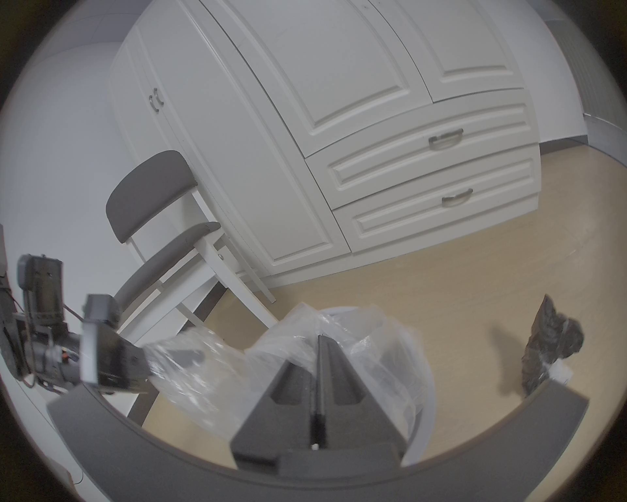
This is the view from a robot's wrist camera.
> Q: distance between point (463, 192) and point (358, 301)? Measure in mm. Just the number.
482
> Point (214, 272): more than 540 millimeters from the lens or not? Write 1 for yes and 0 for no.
0
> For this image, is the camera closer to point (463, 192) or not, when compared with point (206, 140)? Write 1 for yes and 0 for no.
1
